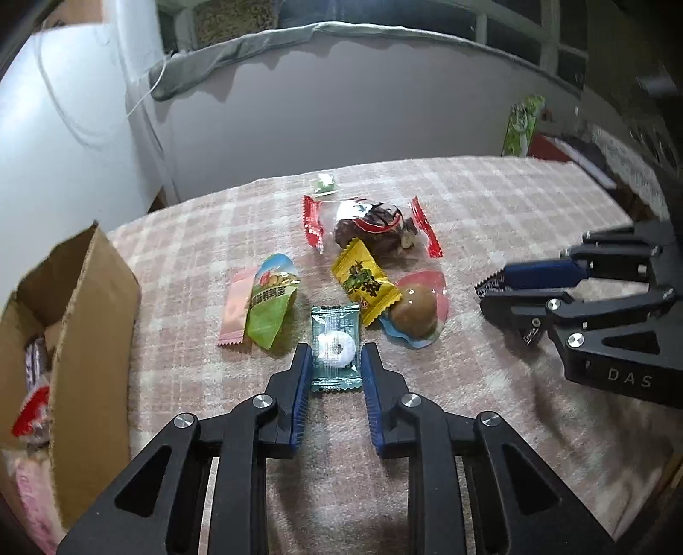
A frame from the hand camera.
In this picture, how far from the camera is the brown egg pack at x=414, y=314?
0.125 meters

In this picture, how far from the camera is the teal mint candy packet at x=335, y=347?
0.127 meters

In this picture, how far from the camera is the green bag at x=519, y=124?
0.591 meters

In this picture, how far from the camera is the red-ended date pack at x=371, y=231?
0.147 meters

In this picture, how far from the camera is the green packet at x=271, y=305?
0.127 meters

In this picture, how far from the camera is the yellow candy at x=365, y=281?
0.138 meters

